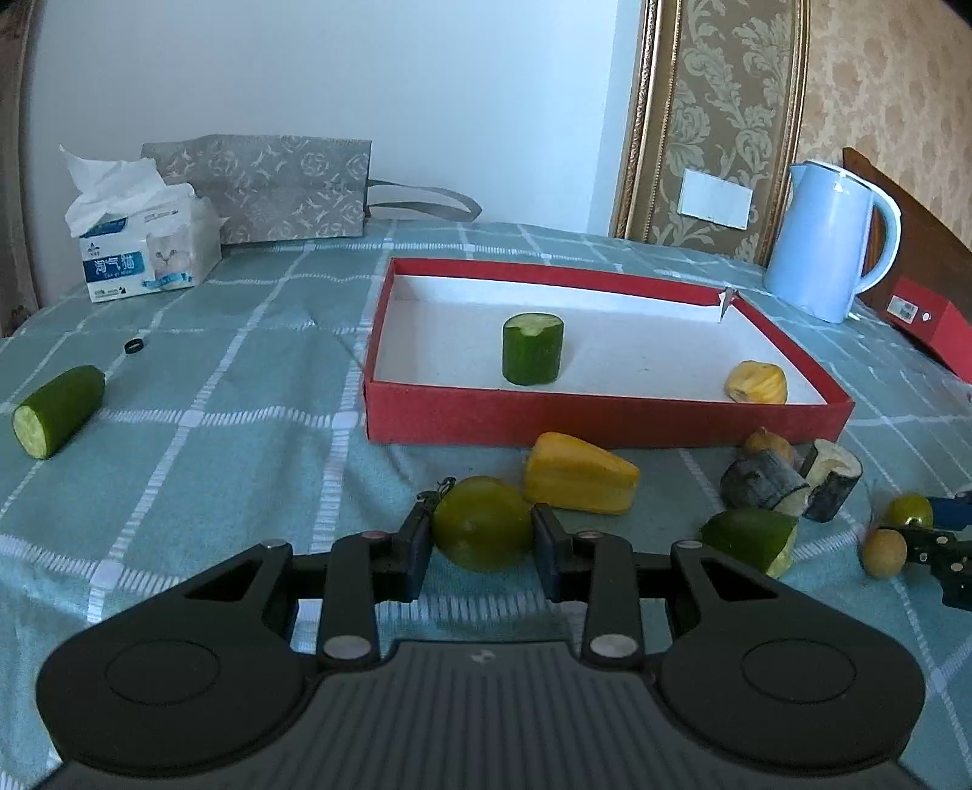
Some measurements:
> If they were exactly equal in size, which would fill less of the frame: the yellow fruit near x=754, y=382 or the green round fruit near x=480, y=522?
The yellow fruit.
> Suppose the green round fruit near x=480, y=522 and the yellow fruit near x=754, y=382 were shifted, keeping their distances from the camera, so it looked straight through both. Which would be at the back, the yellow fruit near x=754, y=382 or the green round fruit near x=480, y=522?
The yellow fruit.
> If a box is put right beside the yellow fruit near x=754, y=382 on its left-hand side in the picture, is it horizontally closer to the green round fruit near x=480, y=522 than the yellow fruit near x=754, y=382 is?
Yes.
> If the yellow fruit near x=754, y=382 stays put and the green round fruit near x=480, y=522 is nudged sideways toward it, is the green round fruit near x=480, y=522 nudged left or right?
Right.
